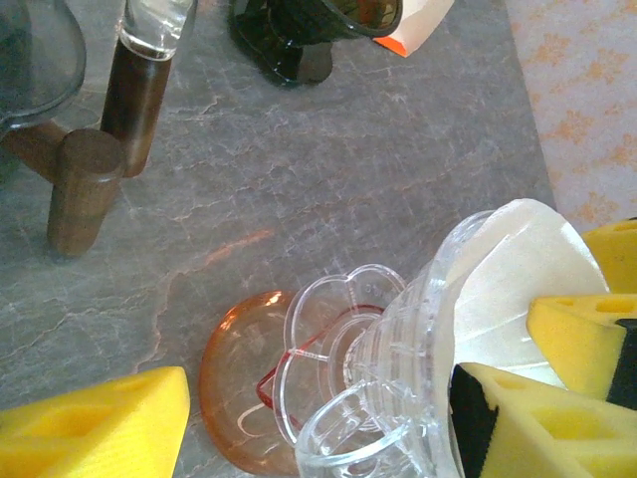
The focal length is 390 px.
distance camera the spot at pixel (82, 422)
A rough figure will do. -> 3 inches
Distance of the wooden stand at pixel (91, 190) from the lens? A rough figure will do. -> 5 inches
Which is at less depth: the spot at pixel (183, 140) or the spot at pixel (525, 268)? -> The spot at pixel (525, 268)
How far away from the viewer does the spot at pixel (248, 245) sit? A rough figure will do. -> 10 inches
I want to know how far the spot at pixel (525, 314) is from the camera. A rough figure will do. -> 6 inches
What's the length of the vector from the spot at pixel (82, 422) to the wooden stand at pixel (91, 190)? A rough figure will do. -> 3 inches
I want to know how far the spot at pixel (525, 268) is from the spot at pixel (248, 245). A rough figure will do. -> 7 inches
